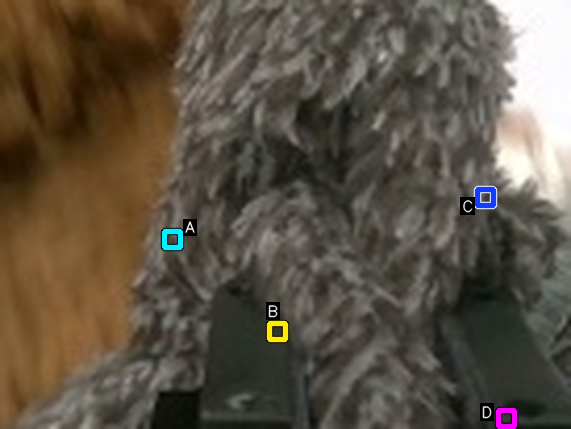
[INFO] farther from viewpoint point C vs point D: Point C.
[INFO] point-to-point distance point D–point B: 2.3cm.
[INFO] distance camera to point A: 9.8cm.
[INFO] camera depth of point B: 8.5cm.
